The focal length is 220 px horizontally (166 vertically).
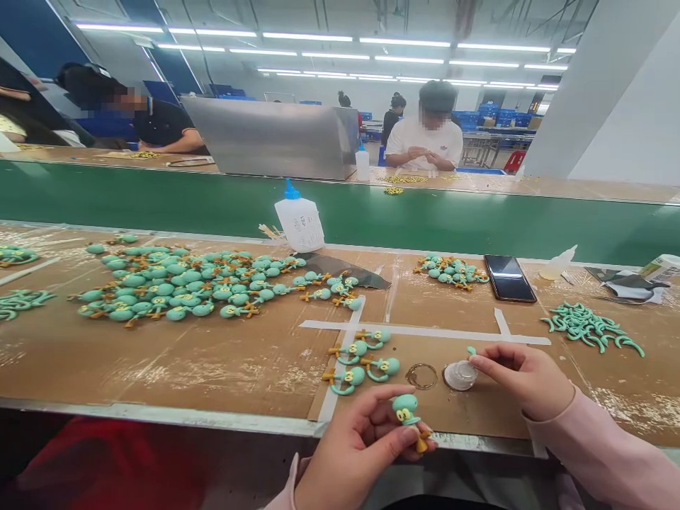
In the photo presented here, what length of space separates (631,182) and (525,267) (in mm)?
1447

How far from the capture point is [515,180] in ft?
3.340

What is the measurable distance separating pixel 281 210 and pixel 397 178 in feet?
2.563

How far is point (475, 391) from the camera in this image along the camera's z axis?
252 millimetres

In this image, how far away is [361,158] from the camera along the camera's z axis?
102.4cm

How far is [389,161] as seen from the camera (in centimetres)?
146.0

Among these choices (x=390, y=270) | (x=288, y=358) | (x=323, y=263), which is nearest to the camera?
(x=288, y=358)

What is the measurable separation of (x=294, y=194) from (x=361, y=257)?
0.219m

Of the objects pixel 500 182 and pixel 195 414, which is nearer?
pixel 195 414

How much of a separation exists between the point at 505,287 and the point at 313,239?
44.3cm

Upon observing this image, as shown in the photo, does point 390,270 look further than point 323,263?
No

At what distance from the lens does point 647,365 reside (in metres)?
0.223

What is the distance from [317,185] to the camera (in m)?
1.351

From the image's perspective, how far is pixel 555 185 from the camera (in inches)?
36.57

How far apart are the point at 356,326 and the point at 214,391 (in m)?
0.196

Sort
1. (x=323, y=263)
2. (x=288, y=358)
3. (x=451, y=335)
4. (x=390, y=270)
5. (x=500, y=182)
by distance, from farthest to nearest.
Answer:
(x=500, y=182) > (x=323, y=263) > (x=390, y=270) > (x=288, y=358) > (x=451, y=335)

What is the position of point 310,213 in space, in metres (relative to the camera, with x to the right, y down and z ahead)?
(-0.058, -0.118, 0.515)

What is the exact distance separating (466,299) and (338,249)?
330mm

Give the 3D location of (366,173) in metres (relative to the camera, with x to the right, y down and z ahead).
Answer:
(0.128, -0.514, 1.073)

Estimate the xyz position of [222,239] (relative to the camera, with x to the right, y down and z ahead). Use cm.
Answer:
(-29.1, -5.3, 70.0)

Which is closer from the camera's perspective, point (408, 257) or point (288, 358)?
point (288, 358)

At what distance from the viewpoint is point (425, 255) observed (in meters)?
0.500

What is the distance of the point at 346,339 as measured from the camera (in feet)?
1.164
